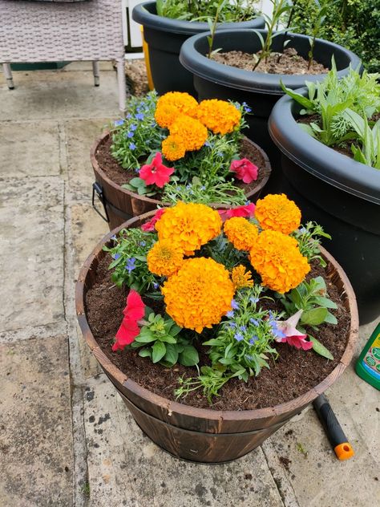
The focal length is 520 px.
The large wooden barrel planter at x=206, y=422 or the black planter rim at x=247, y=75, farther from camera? The black planter rim.
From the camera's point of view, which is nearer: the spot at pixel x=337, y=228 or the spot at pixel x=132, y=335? The spot at pixel x=132, y=335.
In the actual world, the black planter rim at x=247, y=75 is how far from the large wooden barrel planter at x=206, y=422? 32.0 inches.
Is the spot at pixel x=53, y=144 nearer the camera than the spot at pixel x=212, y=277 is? No.
